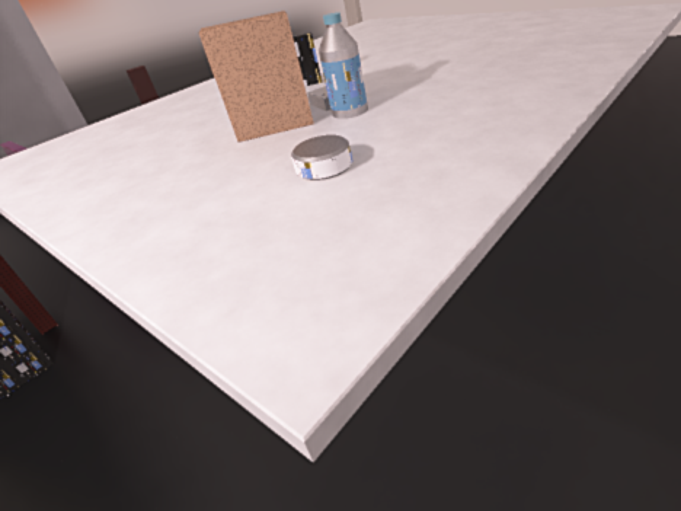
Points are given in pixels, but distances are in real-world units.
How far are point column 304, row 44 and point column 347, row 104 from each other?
11.7 inches.
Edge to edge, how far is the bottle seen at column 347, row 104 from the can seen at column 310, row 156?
6.2 inches.
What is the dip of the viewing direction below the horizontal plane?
36°.
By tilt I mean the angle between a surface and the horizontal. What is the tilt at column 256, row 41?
90°.
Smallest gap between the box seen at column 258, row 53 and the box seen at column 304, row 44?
9.1 inches.
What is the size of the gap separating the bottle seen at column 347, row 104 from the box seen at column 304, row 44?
8.6 inches.
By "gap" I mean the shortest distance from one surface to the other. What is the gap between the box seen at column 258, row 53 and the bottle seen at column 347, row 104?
1.5 inches.
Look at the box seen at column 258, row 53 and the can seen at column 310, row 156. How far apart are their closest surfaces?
6.1 inches.
